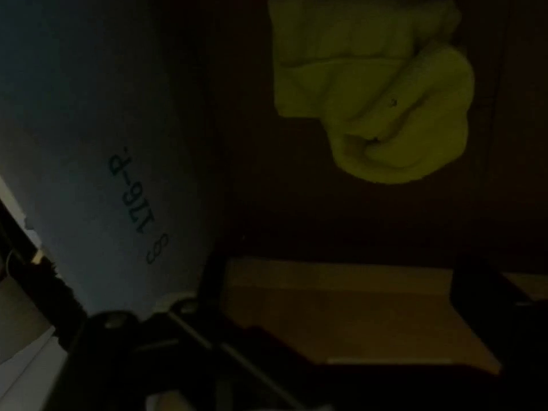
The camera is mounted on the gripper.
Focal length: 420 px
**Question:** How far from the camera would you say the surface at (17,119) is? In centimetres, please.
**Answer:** ~23.6 cm

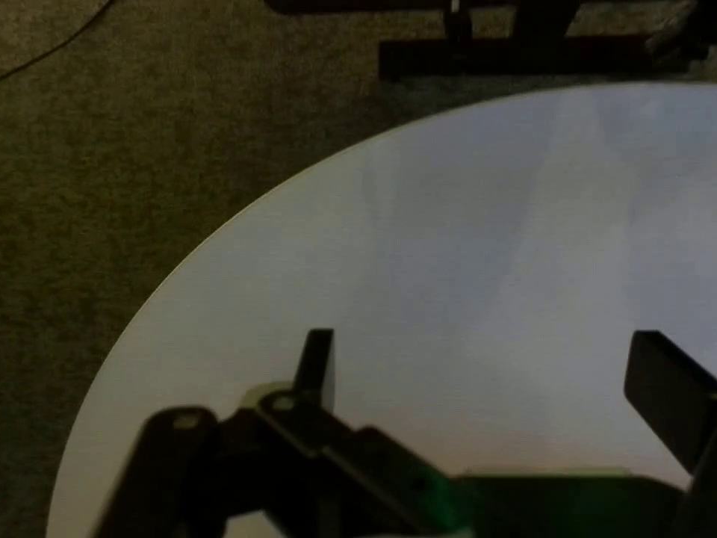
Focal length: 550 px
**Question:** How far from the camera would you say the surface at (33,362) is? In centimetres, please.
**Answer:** ~170.6 cm

